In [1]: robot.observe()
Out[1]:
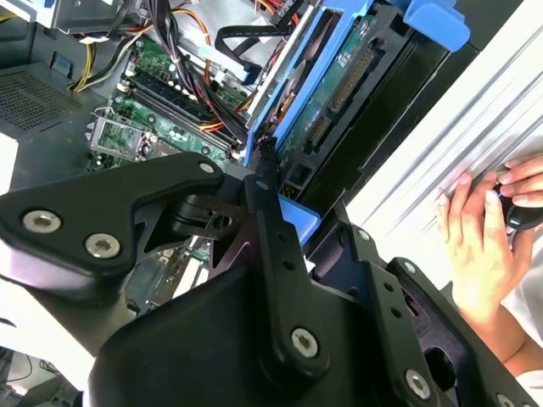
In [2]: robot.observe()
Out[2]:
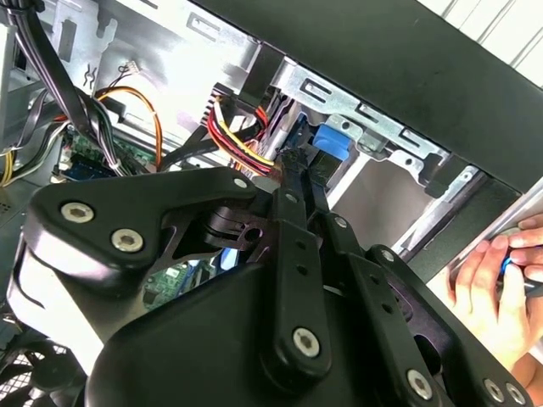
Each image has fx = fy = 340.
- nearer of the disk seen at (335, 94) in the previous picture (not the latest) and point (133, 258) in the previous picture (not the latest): point (133, 258) in the previous picture (not the latest)
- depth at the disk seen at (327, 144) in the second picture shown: 15 cm
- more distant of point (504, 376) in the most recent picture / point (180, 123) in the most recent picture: point (180, 123) in the most recent picture
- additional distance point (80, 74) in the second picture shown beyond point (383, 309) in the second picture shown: 15 cm
